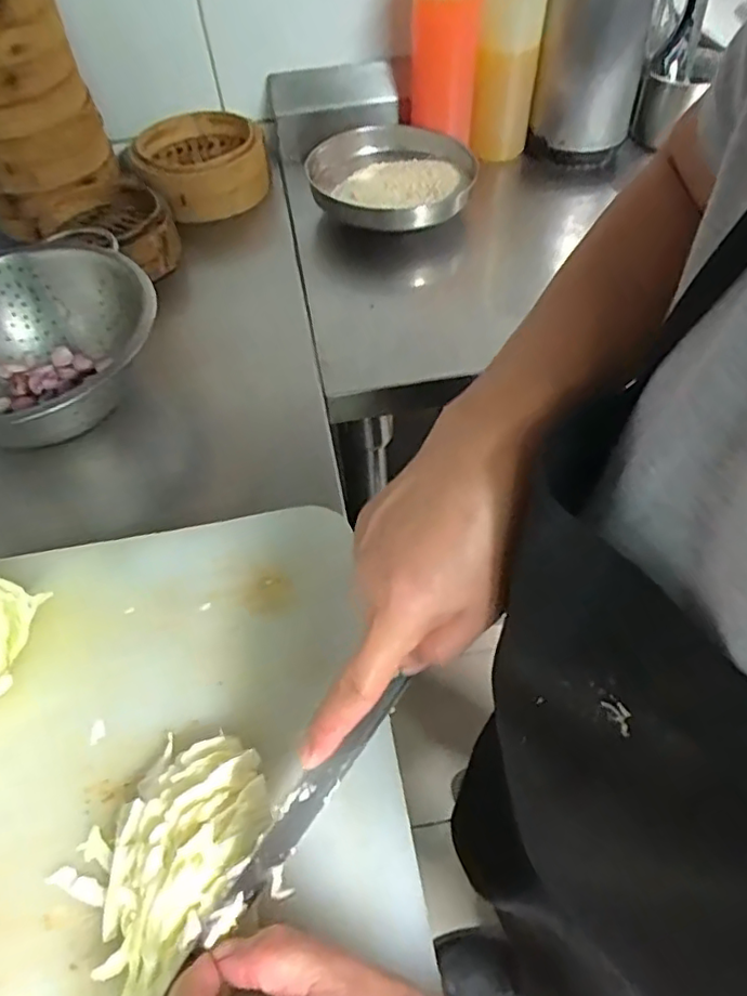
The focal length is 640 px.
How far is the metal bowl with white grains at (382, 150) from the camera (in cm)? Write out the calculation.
Edge pixels: (305, 171), (478, 171)
Real span ≈ 21.5 cm
Span in the image = 478 - 305 = 173 px
Distance = focal length × real span / span in the image = 640 × 21.5 / 173 = 79.5 cm
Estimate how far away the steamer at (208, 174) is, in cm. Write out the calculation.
Edge pixels: (130, 162), (269, 162)
Real span ≈ 17.3 cm
Span in the image = 269 - 130 = 139 px
Distance = focal length × real span / span in the image = 640 × 17.3 / 139 = 79.7 cm
